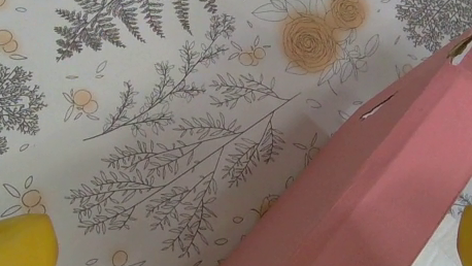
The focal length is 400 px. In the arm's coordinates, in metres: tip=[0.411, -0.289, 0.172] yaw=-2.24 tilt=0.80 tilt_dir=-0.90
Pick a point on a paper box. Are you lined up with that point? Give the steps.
Paper box: pixel (324, 259)
Where the gripper would land if lowered straight down: (193, 220)
Gap right in the picture: about 0.025 m
Gap up in the picture: about -0.009 m
Picture right, in the arm's axes = (cos(yaw), sin(yaw)) = (cos(-2.24), sin(-2.24)) = (-0.620, -0.784)
Picture up, in the arm's axes = (-sin(yaw), cos(yaw)) = (0.784, -0.620)
Move = gap right * picture right + gap up * picture up = 0.025 * (-0.620, -0.784) + (-0.009) * (0.784, -0.620) = (-0.023, -0.014) m
Goal = tip + move = (0.411, -0.289) + (-0.023, -0.014) = (0.388, -0.303) m
Length of the move = sqrt((-0.023)^2 + (-0.014)^2) = 0.027 m
Lined up (within 0.02 m)? 0.027 >= 0.02, so no
